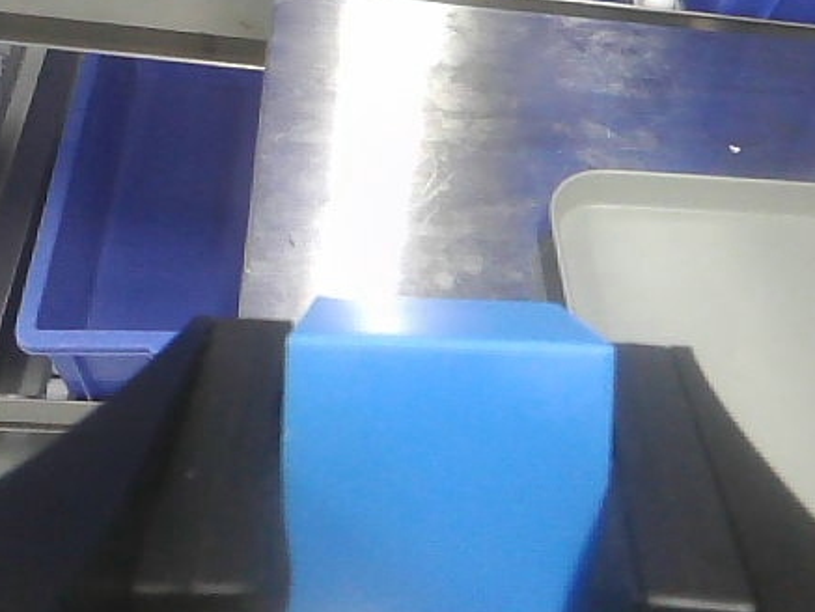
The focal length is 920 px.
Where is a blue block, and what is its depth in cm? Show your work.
Pixel: (448, 424)
Edges: (285, 481), (605, 487)
Apparent size = sqrt((605 - 285)^2 + (487 - 481)^2) = 320 px
Actual size: about 3.3 cm
Distance from the camera = focal length * actual size / apparent size = 920 * 3.3 / 320 = 9.5 cm
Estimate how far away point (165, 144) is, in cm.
114.2
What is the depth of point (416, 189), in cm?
45.1
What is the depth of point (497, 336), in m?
0.096
